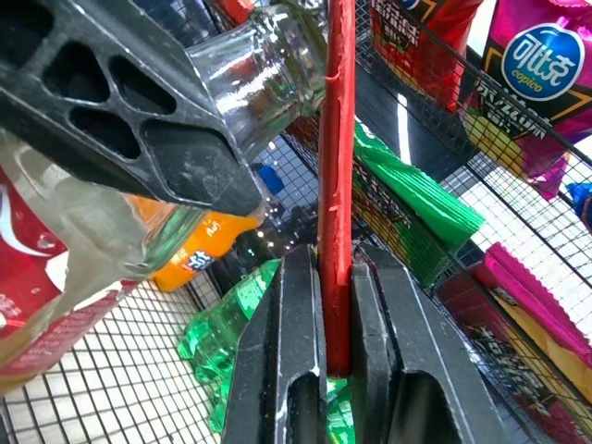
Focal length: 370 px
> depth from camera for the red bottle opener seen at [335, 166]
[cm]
8 cm
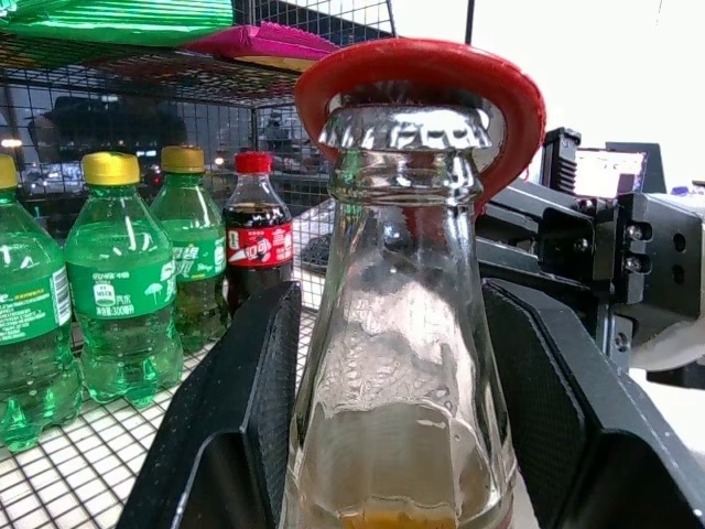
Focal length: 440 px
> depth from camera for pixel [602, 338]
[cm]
13 cm
